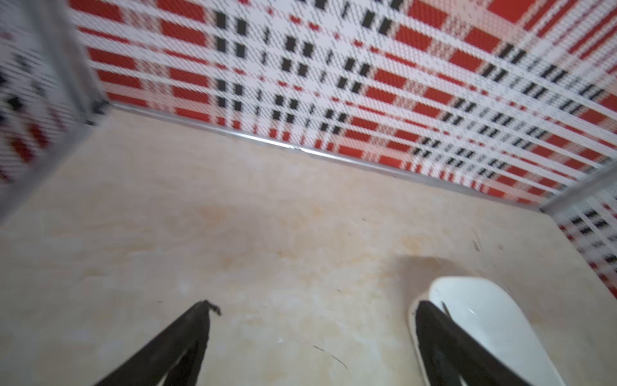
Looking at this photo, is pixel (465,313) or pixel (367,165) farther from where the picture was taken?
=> Pixel (367,165)
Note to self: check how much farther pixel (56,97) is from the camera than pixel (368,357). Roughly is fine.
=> 8 cm
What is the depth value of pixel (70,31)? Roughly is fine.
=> 33 cm
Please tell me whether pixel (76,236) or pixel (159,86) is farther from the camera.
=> Pixel (159,86)
